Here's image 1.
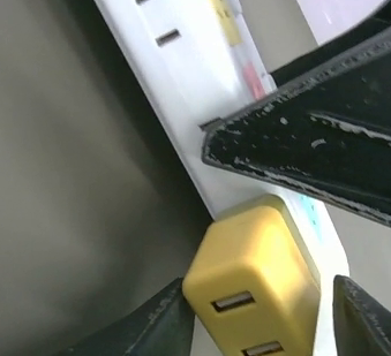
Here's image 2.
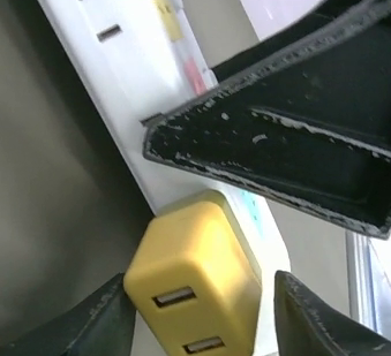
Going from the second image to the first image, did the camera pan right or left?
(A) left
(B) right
(A)
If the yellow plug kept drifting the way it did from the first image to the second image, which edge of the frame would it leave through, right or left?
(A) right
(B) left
(B)
